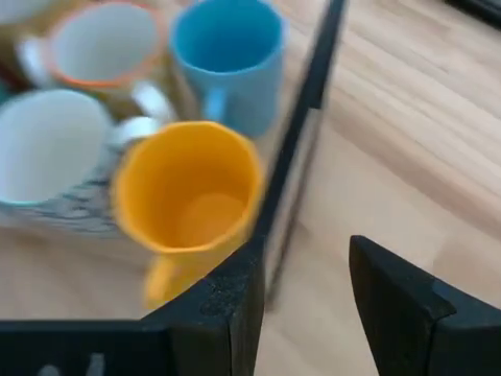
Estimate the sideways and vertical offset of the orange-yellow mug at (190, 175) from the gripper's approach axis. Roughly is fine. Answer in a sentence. The in-plane displacement from the gripper axis to the orange-yellow mug at (190, 175) amounts to 3 inches to the left and 1 inch down.
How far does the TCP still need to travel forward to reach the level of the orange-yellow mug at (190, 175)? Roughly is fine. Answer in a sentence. In the pointing direction, the distance still to close between the jaws and the orange-yellow mug at (190, 175) is 6 inches.
